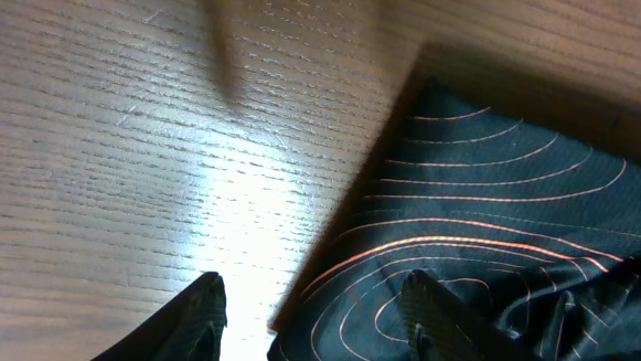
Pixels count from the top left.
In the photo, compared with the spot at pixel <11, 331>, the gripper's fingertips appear higher.
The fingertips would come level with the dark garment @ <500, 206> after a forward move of 66 millimeters.
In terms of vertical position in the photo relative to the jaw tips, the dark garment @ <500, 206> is further up.
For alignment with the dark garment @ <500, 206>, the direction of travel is right.
